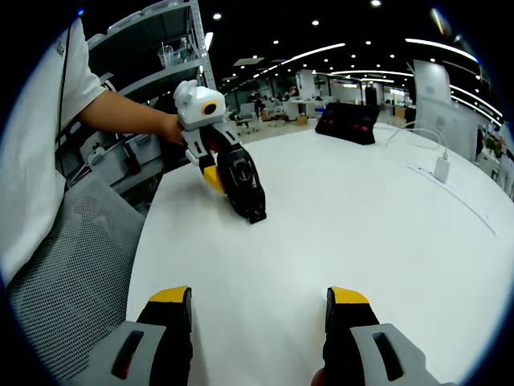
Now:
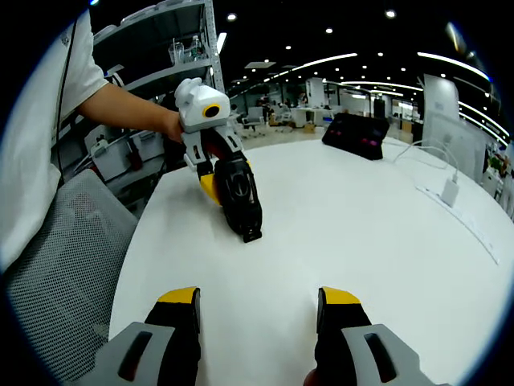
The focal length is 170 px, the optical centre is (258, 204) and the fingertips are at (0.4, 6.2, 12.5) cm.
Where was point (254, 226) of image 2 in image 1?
[258, 208]
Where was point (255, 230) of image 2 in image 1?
[260, 211]
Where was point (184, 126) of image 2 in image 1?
[184, 124]
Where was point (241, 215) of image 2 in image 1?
[246, 199]
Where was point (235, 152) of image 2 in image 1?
[234, 144]
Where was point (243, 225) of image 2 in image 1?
[249, 209]
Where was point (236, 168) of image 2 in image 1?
[237, 156]
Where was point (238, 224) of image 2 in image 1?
[243, 209]
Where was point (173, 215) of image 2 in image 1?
[178, 209]
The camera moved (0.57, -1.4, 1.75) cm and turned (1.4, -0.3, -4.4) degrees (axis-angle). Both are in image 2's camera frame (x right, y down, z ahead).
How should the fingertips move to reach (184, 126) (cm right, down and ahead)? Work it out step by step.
Match in image 1: (184, 124)
Lens distortion: too large to triangulate
Depth by eye ≈ 23.3 cm
Right of the camera ≈ -11.9 cm
Down from the camera ≈ -12.5 cm
From the fingertips = (right, down, depth) − fingertips = (-11.9, -12.5, 23.3) − (0.4, 6.2, 12.5) = (-12.3, -18.7, 10.8) cm
Between the fingers? no
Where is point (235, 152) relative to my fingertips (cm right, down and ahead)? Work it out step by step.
Match in image 1: (234, 144)
Lens distortion: small
With the camera's turn undone = (234, 144) rotated by (-1.4, 0.3, 4.4) degrees = (240, 147)
Parallax in x = 240 − 235 = 5 px, too small to triangulate
Depth by eye ≈ 26.5 cm
Right of the camera ≈ -3.7 cm
Down from the camera ≈ -8.5 cm
From the fingertips = (right, down, depth) − fingertips = (-3.7, -8.5, 26.5) − (0.4, 6.2, 12.5) = (-4.1, -14.7, 14.0) cm
Between the fingers? no
